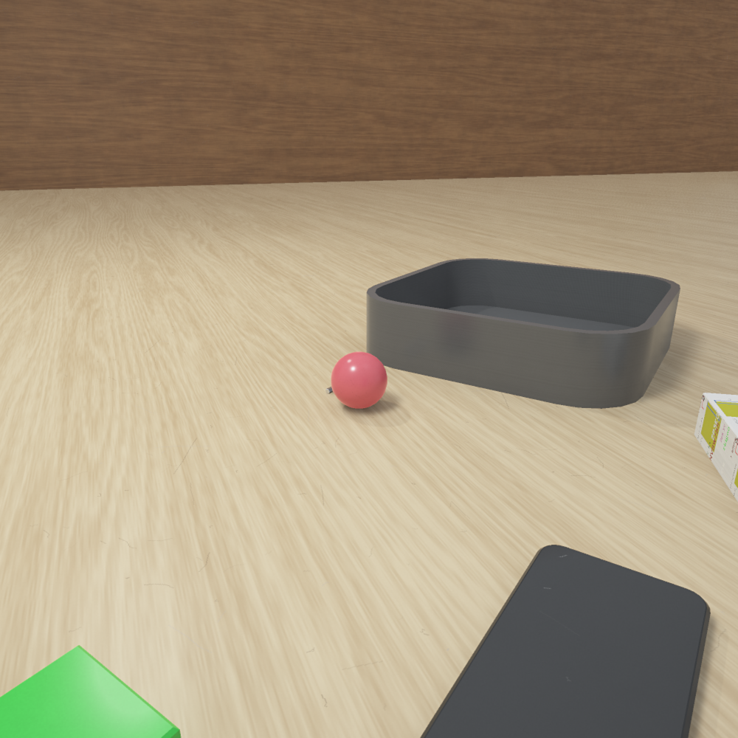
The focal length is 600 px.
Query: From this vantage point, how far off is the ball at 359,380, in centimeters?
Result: ~40.3 cm
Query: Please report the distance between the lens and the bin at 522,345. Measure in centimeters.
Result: ~43.4 cm
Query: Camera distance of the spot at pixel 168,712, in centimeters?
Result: ~19.9 cm
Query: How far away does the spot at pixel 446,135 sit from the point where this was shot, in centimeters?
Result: ~299.4 cm
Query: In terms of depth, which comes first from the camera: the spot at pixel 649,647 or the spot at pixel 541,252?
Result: The spot at pixel 649,647
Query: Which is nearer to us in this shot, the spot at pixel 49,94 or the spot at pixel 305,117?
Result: The spot at pixel 49,94
